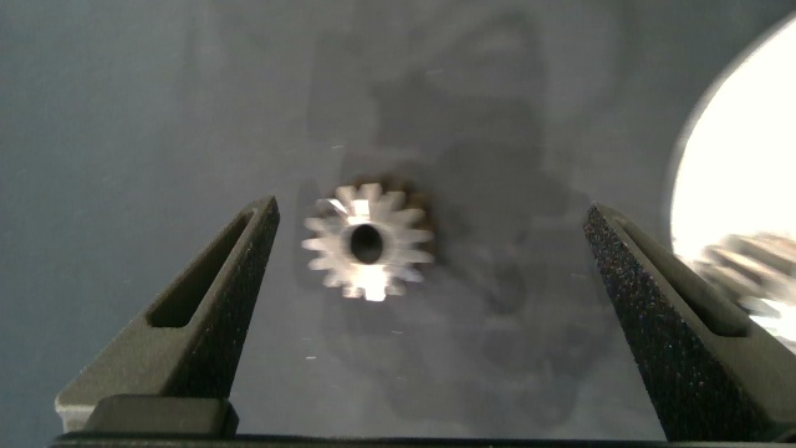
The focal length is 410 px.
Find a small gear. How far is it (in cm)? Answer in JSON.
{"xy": [374, 235], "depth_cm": 14.5}
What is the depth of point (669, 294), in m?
0.09
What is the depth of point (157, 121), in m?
0.16
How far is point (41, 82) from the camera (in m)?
0.16
